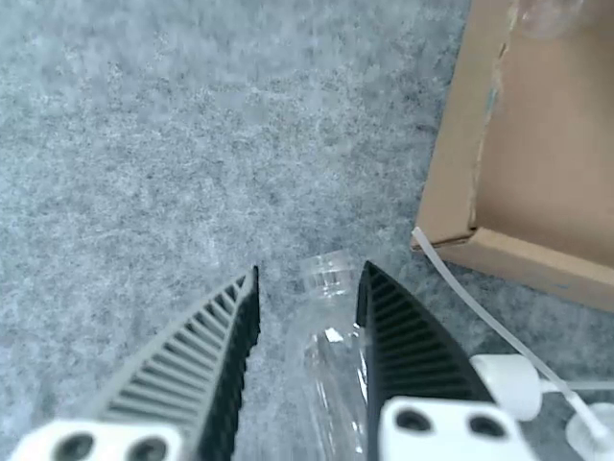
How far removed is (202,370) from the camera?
3.51 inches

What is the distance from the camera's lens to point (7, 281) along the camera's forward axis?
150mm

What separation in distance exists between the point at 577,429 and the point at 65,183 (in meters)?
0.198

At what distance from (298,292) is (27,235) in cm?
9.7

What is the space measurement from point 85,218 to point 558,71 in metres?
0.180

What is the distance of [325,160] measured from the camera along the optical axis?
0.515 feet

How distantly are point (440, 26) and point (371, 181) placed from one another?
0.212ft

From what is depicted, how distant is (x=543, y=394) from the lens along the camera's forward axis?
153 mm

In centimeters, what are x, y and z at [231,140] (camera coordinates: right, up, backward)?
(-2.7, 3.4, -15.6)

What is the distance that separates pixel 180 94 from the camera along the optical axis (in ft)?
0.513

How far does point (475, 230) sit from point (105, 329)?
124mm

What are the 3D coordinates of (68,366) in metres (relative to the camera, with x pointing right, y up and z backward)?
(-0.082, -0.045, -0.149)

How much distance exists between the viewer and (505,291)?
0.512ft

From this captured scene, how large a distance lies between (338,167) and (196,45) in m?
0.068

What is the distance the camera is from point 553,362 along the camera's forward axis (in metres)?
0.155

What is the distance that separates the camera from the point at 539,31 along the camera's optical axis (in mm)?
162

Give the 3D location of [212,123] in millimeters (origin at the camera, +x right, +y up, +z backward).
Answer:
(-34, 41, -156)

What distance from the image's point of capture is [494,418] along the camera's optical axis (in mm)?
75
